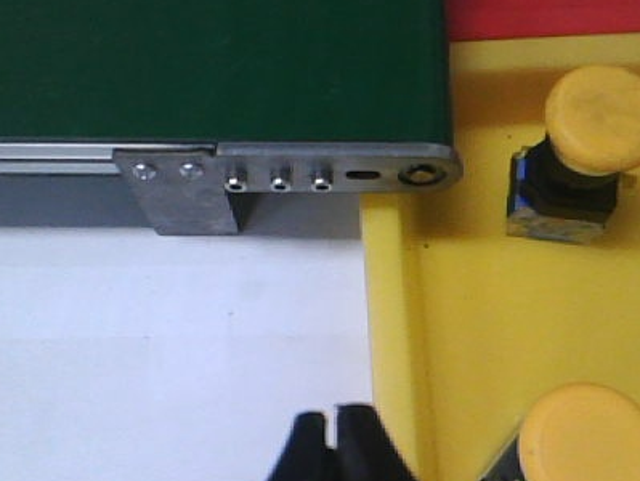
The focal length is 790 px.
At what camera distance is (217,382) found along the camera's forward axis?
30.0 cm

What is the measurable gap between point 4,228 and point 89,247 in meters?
0.04

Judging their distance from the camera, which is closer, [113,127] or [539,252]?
[113,127]

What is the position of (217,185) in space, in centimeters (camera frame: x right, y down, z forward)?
(-3.6, -1.9, 27.6)

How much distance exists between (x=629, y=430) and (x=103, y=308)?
0.20 meters

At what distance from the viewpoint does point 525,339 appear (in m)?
0.30

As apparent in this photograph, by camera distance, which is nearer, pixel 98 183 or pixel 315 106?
pixel 315 106

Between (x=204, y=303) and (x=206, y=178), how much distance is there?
0.06m

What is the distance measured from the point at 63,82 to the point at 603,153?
0.578ft

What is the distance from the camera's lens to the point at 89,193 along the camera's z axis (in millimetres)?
331

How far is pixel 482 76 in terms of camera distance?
313 mm

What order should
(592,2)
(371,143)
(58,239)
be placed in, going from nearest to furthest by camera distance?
(371,143) → (58,239) → (592,2)

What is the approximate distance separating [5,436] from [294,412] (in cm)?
10.7

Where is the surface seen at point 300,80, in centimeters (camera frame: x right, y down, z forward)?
(-0.6, -5.3, 26.5)

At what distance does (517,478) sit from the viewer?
24.3 cm

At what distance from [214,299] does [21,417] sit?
0.273 feet

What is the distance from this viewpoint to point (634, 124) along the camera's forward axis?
0.25 metres

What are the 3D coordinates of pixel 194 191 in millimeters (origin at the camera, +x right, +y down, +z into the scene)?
(-44, -17, 281)

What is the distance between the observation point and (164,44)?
0.888ft

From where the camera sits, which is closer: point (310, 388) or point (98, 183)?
point (310, 388)

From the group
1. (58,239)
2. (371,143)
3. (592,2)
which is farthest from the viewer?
(592,2)

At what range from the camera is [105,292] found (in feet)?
1.03

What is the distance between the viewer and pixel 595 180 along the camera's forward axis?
26.4 cm
